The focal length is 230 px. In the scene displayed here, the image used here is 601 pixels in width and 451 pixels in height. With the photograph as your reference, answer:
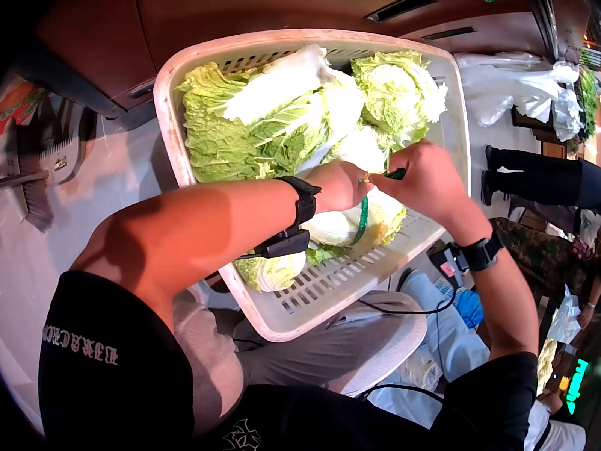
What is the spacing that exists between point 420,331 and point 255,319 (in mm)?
329

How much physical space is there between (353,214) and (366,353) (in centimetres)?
26.1

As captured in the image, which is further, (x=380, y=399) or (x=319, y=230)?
(x=380, y=399)

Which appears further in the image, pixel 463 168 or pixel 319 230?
pixel 463 168

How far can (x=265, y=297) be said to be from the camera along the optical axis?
16.24 inches

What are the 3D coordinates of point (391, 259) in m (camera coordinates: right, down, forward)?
(0.172, 0.064, 0.411)

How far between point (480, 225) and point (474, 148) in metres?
1.432

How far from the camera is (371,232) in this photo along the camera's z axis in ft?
1.318

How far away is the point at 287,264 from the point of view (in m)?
0.369

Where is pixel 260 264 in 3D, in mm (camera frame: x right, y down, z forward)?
(-60, 57, 334)

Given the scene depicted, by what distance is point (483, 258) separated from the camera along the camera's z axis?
20.4 cm

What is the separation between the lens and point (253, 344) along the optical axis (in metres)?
0.558

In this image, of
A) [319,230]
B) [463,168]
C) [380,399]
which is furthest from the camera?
[380,399]

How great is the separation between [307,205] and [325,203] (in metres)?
0.070

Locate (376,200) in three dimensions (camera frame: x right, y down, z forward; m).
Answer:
(0.134, -0.045, 0.393)

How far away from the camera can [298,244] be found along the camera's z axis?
0.292 m

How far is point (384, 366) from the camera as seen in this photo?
0.377m

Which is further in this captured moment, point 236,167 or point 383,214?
point 383,214

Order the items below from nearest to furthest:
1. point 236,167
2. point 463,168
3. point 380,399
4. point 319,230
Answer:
1. point 236,167
2. point 319,230
3. point 463,168
4. point 380,399

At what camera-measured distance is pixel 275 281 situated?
1.213 ft

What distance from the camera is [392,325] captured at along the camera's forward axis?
1.270 ft

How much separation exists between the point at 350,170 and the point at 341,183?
0.136 feet

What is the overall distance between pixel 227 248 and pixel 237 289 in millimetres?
115
